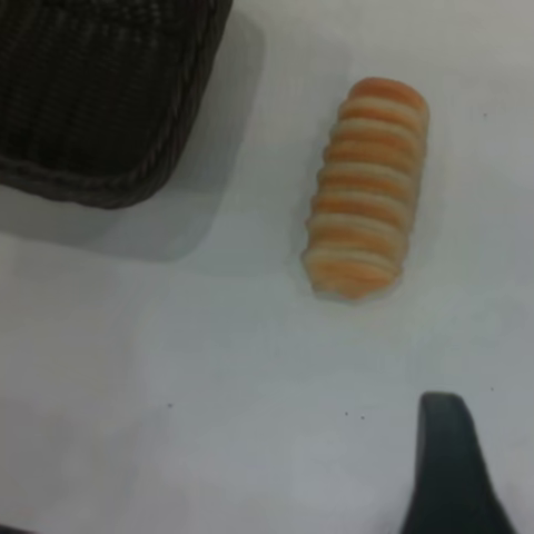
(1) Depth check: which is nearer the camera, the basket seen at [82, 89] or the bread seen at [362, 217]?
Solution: The bread
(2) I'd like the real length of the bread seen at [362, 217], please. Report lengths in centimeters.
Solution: About 14.2 centimeters
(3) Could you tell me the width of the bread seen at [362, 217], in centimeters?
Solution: About 6.2 centimeters
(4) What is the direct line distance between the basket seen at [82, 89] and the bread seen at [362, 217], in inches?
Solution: About 8.8 inches
